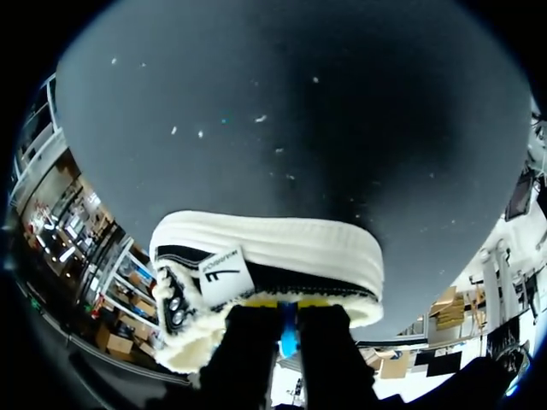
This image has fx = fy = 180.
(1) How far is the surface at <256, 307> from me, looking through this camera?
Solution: The depth is 0.075 metres.
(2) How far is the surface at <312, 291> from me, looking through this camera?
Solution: The depth is 0.086 metres.
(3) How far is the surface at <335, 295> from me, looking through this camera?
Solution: The depth is 0.083 metres.
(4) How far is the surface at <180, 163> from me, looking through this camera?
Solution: The depth is 0.106 metres.
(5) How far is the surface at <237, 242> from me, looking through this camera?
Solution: The depth is 0.116 metres.
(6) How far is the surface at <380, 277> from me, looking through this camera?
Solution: The depth is 0.096 metres.
